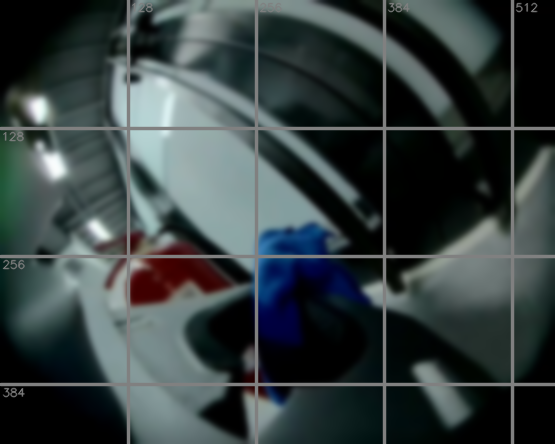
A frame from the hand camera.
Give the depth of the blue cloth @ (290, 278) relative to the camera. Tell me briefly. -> Looks like 85 mm.
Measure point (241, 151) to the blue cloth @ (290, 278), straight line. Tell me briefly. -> Straight line: 290 mm.
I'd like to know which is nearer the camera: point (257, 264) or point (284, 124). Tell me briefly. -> Looks like point (257, 264).
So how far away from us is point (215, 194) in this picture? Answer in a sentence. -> The camera is 399 mm from point (215, 194).
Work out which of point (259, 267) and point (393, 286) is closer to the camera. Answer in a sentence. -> Point (259, 267) is closer.
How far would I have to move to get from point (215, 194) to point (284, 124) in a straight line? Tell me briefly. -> 304 mm
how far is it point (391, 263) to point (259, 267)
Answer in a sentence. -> The distance is about 208 mm.
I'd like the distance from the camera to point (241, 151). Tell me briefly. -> 274 mm or so.
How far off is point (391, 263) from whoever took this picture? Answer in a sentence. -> I'd say 165 mm.
